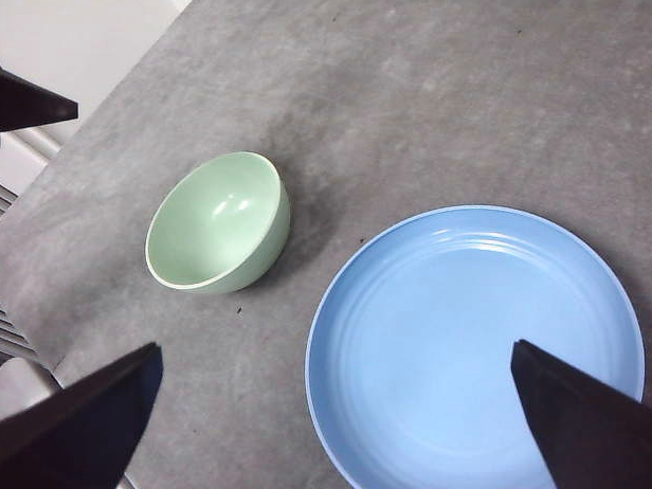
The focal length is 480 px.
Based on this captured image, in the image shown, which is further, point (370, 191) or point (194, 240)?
point (194, 240)

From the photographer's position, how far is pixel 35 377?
0.49 meters

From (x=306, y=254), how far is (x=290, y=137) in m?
0.15

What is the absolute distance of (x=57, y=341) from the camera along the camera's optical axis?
50.0cm

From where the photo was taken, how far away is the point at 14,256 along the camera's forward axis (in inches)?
24.68

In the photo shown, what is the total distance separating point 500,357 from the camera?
29.5cm

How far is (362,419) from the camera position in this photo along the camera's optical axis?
31.1 cm

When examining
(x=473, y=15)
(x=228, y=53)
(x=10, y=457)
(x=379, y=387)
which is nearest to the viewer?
(x=10, y=457)

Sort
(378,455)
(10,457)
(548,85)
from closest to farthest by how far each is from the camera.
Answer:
(10,457), (378,455), (548,85)

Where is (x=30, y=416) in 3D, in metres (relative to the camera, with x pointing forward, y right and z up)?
(0.087, -0.053, -0.031)

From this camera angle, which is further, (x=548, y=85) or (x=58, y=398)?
(x=548, y=85)

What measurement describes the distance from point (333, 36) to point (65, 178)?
1.365ft

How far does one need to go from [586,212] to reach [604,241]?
0.03 meters

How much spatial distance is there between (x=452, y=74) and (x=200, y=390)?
35.1cm

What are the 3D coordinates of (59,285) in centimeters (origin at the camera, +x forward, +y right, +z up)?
(54.9, -30.0, -4.6)

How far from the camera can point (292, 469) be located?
0.32m

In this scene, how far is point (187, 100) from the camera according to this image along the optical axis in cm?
62.8

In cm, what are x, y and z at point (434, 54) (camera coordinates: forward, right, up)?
(45.8, 10.4, 18.3)

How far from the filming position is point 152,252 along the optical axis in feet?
1.39

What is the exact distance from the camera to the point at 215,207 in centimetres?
48.1

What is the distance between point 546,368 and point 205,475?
0.31m

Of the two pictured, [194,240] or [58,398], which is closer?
[58,398]

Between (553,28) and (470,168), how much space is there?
15.3cm
